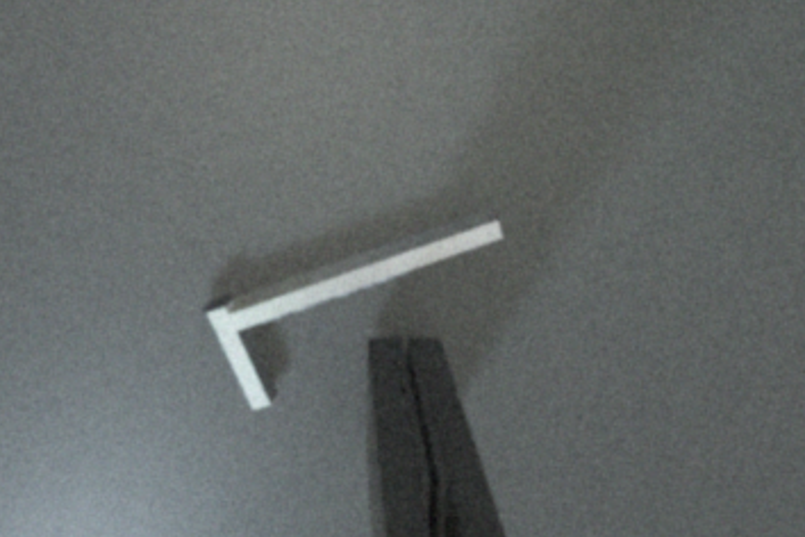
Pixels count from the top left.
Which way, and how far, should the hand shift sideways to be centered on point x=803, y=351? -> It's 2.7 inches right.
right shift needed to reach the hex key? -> no
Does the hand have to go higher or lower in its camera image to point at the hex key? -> Up, in the camera frame.
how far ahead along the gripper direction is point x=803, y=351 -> About 0.2 inches.
